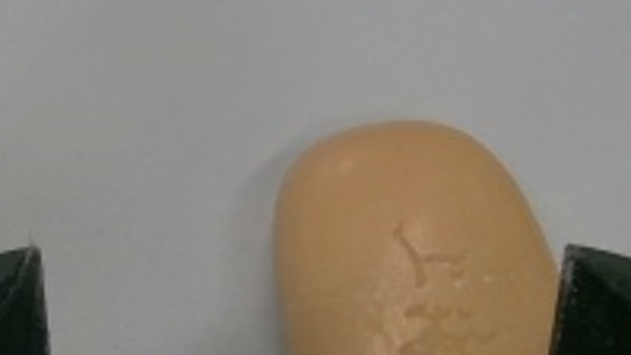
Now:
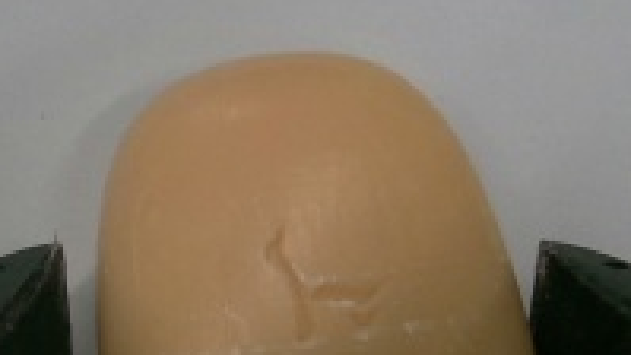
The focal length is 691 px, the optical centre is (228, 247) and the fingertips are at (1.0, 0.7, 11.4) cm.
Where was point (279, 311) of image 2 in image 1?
[403, 270]
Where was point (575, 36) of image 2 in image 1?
[586, 112]
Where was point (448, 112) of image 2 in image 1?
[499, 162]
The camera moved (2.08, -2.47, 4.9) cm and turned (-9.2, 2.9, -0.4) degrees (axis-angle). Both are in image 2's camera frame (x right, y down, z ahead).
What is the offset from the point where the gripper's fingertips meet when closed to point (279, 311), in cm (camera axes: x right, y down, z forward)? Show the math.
Same point in image 1: (403, 270)
Lens distortion: small
With the camera's turn undone = (403, 270) rotated by (9.2, -2.9, 0.4) degrees = (368, 160)
Parallax in y = 160 − 311 = -151 px
Pixels from centre = 160 − 247 = -87 px
Depth = (focal length × move down − pixels from centre × move ahead) ÷ parallax = (691 × (-2.47) − (-87) × 4.9) ÷ (-151) = (-1706.77 − (-426.3)) ÷ (-151) = -1280.47 ÷ (-151) = 8.5 cm
Right of the camera = (x − centre x) × depth ÷ focal length = (279 − 228) × 8.5 ÷ 691 = 0.6 cm
Down from the camera = (y − centre y) × depth ÷ focal length = (311 − 247) × 8.5 ÷ 691 = 0.8 cm
Offset = (right, down, depth) − fingertips = (0.6, 0.8, 8.5) − (1.0, 0.7, 11.4) = (-0.4, 0.1, -2.9) cm
Between the fingers? maybe
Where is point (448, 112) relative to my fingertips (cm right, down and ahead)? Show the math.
Same point in image 1: (499, 162)
Lens distortion: small
With the camera's turn undone = (499, 162) rotated by (9.2, -2.9, 0.4) degrees = (468, 51)
Parallax in y = 51 − 112 = -61 px
Pixels from centre = 51 − 247 = -196 px
Depth = (focal length × move down − pixels from centre × move ahead) ÷ parallax = (691 × (-2.47) − (-196) × 4.9) ÷ (-61) = (-1706.77 − (-960.4)) ÷ (-61) = -746.37 ÷ (-61) = 12.2 cm
Right of the camera = (x − centre x) × depth ÷ focal length = (448 − 228) × 12.2 ÷ 691 = 3.9 cm
Down from the camera = (y − centre y) × depth ÷ focal length = (112 − 247) × 12.2 ÷ 691 = -2.4 cm
Offset = (right, down, depth) − fingertips = (3.9, -2.4, 12.2) − (1.0, 0.7, 11.4) = (2.9, -3.1, 0.8) cm
Between the fingers? no
